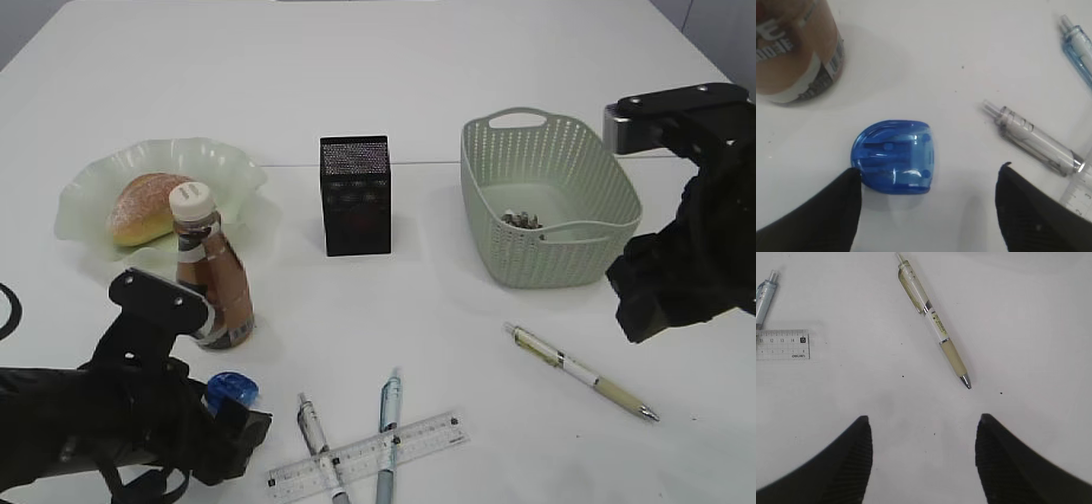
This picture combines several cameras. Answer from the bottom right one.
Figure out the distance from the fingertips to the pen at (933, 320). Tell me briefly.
The Euclidean distance from the gripper fingertips to the pen at (933, 320) is 14.4 centimetres.
